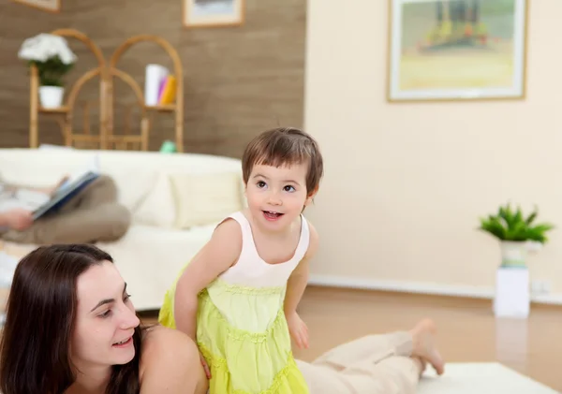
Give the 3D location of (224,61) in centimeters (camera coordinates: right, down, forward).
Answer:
(-41, -98, 468)

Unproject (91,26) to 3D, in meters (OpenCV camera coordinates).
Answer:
(-1.45, -1.30, 4.96)

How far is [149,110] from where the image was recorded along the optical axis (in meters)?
4.65

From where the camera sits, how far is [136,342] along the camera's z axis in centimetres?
124

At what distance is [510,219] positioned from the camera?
147 inches

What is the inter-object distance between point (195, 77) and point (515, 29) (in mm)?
2206

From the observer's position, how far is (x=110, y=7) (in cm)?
492

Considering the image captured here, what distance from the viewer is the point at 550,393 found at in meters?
2.19

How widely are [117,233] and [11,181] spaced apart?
868 millimetres

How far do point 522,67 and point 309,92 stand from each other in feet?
4.59

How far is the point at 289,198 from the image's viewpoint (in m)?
1.38

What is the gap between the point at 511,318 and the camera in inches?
141

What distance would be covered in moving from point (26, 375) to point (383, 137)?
11.6 feet

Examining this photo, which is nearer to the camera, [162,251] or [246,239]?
[246,239]

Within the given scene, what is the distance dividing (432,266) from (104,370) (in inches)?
132

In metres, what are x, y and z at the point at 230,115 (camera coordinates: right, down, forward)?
(-0.36, -0.59, 4.67)

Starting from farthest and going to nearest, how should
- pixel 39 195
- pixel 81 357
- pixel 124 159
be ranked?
pixel 124 159, pixel 39 195, pixel 81 357

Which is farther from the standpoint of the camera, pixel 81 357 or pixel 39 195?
pixel 39 195

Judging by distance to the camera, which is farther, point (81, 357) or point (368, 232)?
point (368, 232)

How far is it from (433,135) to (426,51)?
1.83ft

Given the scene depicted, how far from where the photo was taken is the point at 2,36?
176 inches

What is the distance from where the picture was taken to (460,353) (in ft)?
9.09

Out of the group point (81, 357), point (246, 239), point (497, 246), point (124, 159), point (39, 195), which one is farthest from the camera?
point (497, 246)
